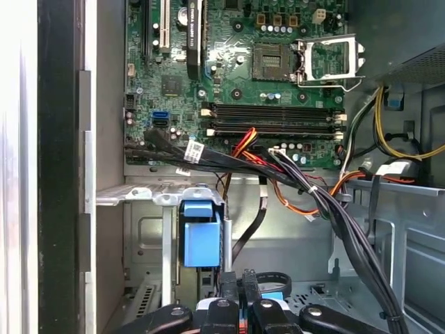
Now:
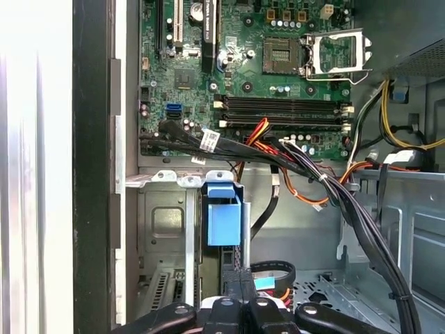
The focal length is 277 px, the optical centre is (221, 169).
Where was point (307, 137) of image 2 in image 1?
[298, 146]
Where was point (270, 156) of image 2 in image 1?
[257, 168]
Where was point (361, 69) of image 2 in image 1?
[354, 76]
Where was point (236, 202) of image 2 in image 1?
[215, 220]
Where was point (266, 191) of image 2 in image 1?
[255, 201]
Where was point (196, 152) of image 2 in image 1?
[181, 163]
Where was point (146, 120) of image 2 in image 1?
[132, 128]
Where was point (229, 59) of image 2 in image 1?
[218, 65]
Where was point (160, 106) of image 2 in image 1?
[147, 113]
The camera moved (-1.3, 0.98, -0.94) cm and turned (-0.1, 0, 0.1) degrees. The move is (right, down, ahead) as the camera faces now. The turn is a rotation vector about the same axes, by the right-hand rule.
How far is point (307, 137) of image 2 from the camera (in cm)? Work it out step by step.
Match in image 1: (298, 146)
Lens distortion: small
With the camera's turn undone = (298, 146) rotated by (0.1, 0, -0.1) degrees = (298, 145)
Disparity in x = 298 - 307 = -9 px, too small to triangulate
Estimated depth ≈ 31.3 cm
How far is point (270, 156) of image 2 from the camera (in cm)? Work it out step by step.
Match in image 1: (257, 168)
Lens distortion: small
With the camera's turn undone = (257, 168) rotated by (0.1, 0, -0.1) degrees = (257, 167)
Disparity in x = 257 - 270 = -13 px
Pixels from centre = 257 - 221 = 36 px
Depth = (focal length * move right - pixels from centre * move ahead) / disparity = (277 * (-1.3) - 36 * (-0.94)) / (-13) = (-360.1 - (-33.84)) / (-13) = -326.26 / (-13) = 25.1 cm
